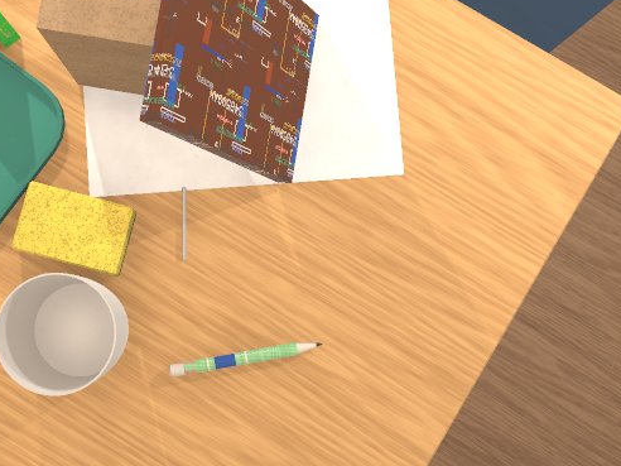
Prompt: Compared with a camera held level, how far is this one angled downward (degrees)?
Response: 83

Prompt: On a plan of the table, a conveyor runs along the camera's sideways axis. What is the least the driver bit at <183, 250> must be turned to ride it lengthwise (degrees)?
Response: 89

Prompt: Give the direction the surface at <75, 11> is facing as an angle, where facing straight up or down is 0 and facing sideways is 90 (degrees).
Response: 0

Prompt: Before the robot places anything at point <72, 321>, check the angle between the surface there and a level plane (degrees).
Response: 0

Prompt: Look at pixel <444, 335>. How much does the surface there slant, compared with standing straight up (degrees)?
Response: 90

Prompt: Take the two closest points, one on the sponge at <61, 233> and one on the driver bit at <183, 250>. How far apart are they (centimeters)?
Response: 4.4

